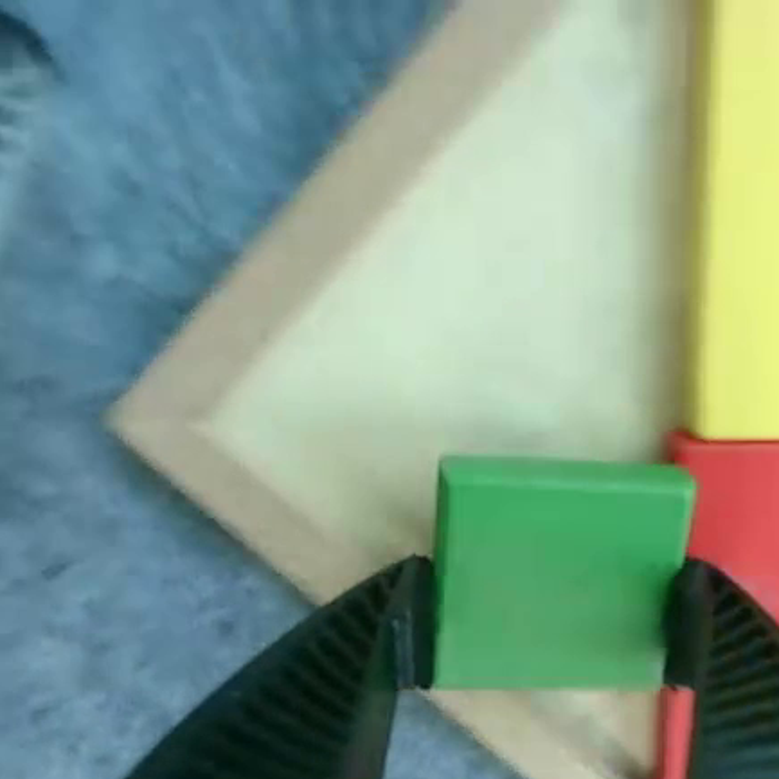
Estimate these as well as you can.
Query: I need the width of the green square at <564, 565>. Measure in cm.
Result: Roughly 3.3 cm.
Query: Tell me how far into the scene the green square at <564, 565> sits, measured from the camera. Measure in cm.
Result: 11.1 cm.
